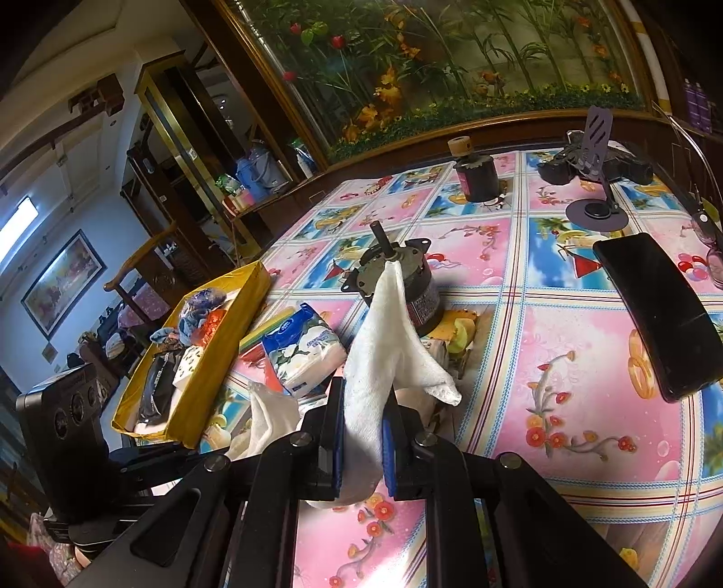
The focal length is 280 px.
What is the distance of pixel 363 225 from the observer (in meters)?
0.457

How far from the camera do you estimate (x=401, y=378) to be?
0.115 m

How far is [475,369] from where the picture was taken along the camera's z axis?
17.3 centimetres

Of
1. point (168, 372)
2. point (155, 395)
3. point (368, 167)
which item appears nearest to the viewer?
point (155, 395)

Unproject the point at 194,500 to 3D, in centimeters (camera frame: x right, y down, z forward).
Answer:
(-4.2, 4.9, 5.1)

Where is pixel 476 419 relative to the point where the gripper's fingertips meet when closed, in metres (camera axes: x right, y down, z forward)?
(0.071, 0.028, 0.018)

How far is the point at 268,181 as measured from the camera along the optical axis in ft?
5.369

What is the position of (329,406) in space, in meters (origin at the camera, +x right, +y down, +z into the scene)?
(-0.010, 0.034, 0.095)

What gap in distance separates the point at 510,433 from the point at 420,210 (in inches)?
13.80

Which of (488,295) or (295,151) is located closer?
(488,295)

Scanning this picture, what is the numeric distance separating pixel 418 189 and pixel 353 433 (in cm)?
48.2

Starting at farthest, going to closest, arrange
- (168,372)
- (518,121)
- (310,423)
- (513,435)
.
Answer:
(518,121) → (168,372) → (513,435) → (310,423)

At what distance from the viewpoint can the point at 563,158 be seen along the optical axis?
269mm

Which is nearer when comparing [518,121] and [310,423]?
[310,423]

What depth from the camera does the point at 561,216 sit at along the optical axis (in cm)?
23.8

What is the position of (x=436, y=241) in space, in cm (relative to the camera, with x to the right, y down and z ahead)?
(9.4, -8.3, 31.1)

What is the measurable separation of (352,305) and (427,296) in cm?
11.0

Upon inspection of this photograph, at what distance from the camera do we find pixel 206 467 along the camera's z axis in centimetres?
6.1

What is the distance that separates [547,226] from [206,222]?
4932mm

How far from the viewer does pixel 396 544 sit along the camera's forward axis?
11.1cm

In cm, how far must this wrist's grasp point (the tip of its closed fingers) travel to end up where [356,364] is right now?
2.4

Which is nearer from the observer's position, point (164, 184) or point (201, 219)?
point (164, 184)

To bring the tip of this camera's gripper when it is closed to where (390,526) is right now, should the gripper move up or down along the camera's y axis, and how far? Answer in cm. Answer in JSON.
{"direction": "down", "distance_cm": 8.3}

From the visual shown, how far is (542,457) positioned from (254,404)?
0.169 metres

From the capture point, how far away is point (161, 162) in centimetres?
289.2

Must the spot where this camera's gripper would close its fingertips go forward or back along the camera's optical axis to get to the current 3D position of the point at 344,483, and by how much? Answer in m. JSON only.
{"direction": "back", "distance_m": 0.042}

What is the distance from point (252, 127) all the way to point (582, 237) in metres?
2.270
